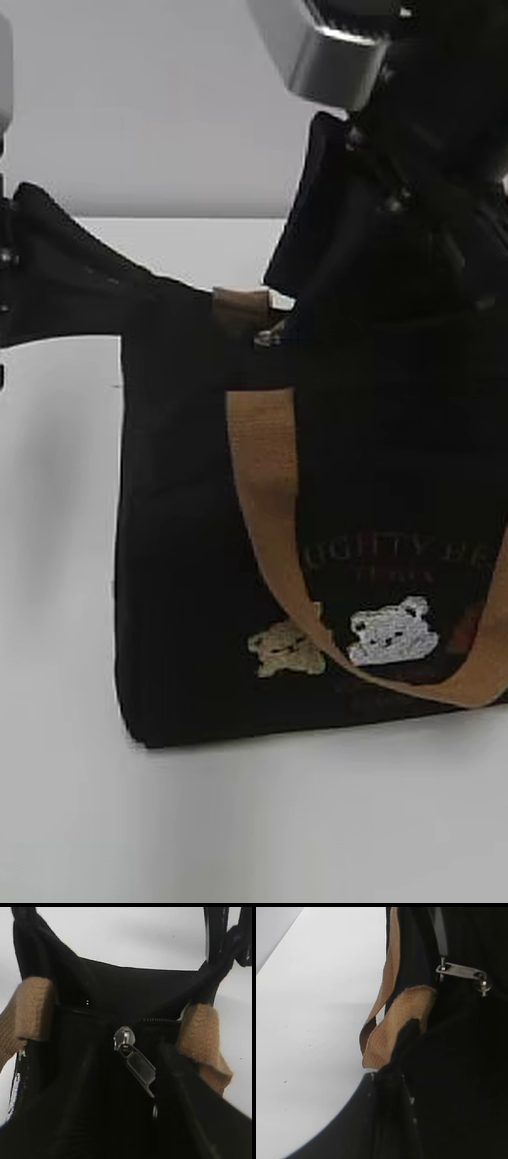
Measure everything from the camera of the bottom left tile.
Q: Does the direction the gripper faces take it within 0.02 meters of the zipper seen at (137, 1055)? (yes/no)
A: yes
